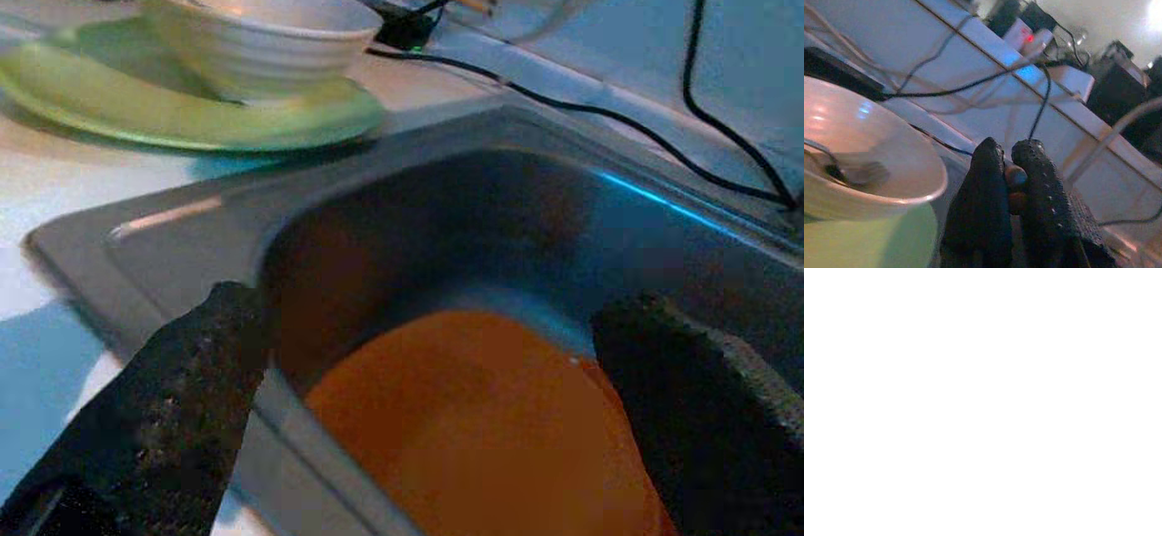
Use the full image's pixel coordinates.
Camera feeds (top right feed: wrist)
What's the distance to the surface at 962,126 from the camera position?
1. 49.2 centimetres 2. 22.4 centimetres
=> 1.
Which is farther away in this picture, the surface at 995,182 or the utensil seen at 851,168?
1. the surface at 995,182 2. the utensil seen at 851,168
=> 2.
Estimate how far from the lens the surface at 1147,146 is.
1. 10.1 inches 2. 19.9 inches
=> 2.
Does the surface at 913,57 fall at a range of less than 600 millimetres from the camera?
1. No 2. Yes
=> 2.
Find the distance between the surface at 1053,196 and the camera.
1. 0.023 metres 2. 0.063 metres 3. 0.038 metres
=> 2.
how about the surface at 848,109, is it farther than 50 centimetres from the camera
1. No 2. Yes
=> 1.
